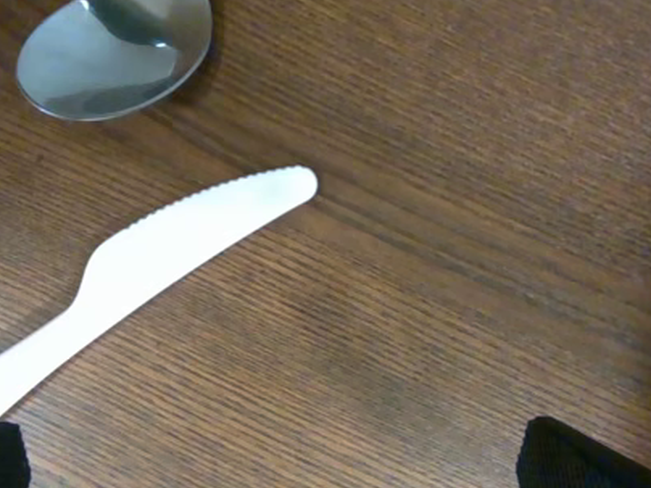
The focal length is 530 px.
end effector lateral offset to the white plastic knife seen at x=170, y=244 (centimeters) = left: 3.2
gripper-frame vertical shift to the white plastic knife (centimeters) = up: 0.7
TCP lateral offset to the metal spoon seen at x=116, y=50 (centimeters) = left: 4.6
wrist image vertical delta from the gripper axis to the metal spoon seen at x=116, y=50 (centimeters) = up: 6.1
